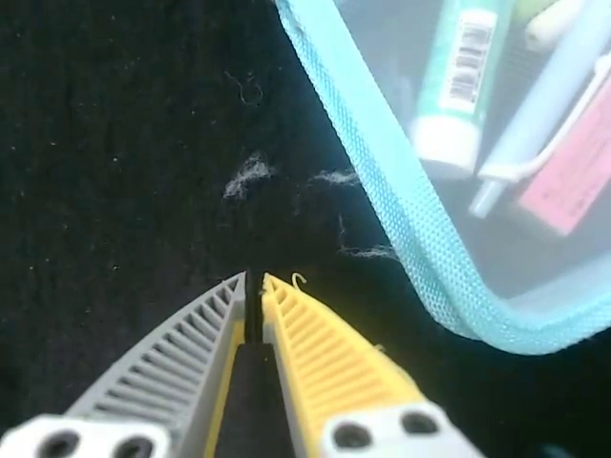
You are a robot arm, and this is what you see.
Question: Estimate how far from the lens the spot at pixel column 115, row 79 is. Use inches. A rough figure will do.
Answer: 5

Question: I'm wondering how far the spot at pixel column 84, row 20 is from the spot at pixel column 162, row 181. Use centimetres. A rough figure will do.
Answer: 5

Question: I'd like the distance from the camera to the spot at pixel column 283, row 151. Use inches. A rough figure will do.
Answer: 5

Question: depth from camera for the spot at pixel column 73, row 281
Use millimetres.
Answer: 131

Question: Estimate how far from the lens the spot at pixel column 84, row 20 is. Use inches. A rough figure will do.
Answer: 5

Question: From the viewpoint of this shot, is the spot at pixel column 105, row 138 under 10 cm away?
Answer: no

